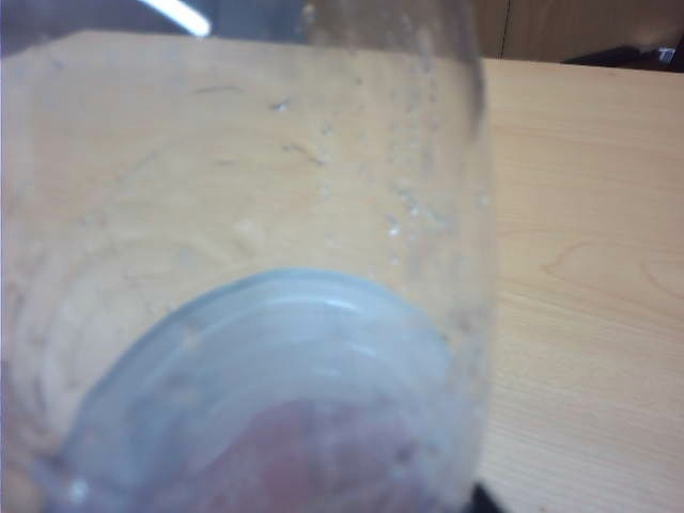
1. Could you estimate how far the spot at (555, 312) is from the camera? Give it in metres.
It's roughly 0.264 m from the lens.
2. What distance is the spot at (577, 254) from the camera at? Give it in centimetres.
About 30.4 cm from the camera.
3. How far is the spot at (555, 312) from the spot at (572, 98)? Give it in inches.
approx 13.0 in
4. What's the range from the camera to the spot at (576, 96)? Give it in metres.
It's 0.510 m away.
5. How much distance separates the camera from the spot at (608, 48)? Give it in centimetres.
110.5 cm from the camera.
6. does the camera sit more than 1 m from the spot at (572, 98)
no
